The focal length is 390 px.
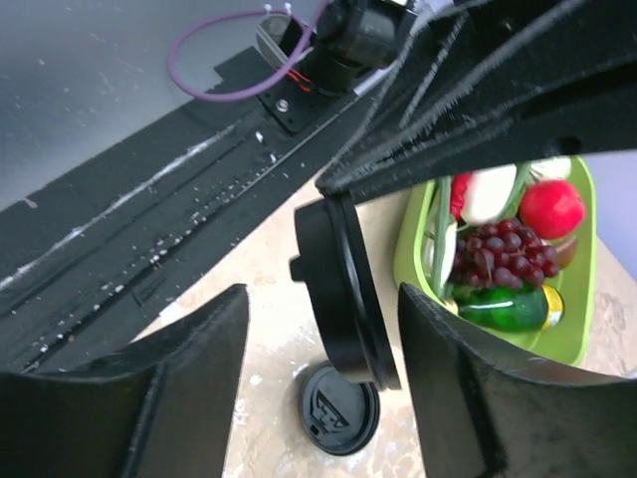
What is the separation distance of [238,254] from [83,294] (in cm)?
14.3

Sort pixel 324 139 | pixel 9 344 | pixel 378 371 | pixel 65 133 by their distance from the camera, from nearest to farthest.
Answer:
pixel 378 371
pixel 9 344
pixel 65 133
pixel 324 139

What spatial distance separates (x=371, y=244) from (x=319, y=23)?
0.833 feet

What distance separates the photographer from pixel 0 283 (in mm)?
308

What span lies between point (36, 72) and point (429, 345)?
17.22 inches

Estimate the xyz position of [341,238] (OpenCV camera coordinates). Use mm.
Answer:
(5, -2, 130)

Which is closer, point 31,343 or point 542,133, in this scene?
point 542,133

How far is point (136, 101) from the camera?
1.297 ft

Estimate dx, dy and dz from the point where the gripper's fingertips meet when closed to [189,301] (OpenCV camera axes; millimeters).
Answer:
(-130, 36, 225)

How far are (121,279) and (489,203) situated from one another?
0.412 meters

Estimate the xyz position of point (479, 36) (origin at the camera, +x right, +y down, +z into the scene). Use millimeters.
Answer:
(53, -73, 136)

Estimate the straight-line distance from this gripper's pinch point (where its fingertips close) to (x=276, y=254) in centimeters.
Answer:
28.1

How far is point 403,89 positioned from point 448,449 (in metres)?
0.125

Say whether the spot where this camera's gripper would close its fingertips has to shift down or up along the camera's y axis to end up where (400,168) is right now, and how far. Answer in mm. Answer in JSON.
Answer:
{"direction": "up", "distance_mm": 44}

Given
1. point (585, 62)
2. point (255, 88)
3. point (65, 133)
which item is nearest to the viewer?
point (585, 62)

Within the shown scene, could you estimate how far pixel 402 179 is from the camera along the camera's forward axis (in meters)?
0.136

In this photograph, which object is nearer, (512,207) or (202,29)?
(202,29)

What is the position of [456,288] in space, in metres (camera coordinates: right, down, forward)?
(0.159, 0.053, 0.477)

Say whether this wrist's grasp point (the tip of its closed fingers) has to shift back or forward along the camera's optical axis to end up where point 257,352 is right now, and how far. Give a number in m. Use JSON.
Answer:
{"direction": "forward", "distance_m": 0.239}

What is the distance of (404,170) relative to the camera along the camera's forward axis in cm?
13.3

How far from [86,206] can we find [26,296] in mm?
88

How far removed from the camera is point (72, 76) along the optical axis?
14.73 inches

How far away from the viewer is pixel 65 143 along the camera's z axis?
1.166 feet

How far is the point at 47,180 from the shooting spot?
0.341 metres

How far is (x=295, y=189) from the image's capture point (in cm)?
45.7

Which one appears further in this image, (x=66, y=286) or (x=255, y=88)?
(x=255, y=88)

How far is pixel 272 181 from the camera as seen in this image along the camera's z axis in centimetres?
44.7
